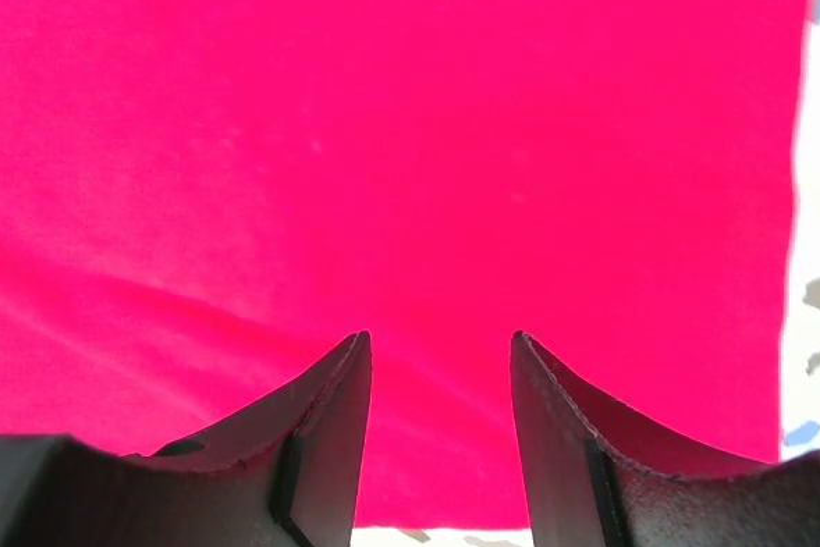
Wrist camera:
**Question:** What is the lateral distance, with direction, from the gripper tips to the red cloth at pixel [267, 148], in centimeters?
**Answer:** 6.4cm left.

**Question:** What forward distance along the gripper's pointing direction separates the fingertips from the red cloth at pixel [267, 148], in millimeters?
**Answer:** Roughly 86mm.

